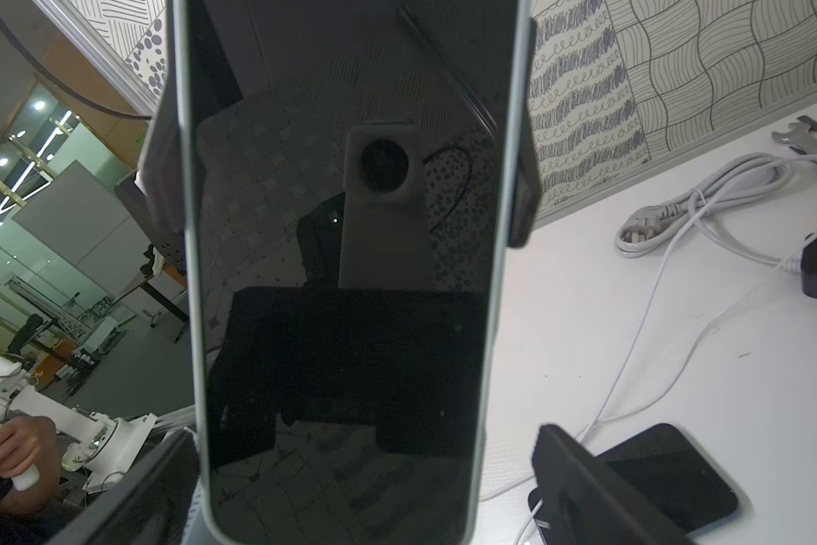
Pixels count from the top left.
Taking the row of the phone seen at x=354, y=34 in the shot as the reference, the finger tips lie below it.
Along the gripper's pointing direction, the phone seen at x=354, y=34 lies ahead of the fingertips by 2.3 centimeters.
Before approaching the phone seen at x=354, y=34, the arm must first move 0.2 centimeters left and 9.0 centimeters up.
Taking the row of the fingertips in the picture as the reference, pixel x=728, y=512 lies below it.
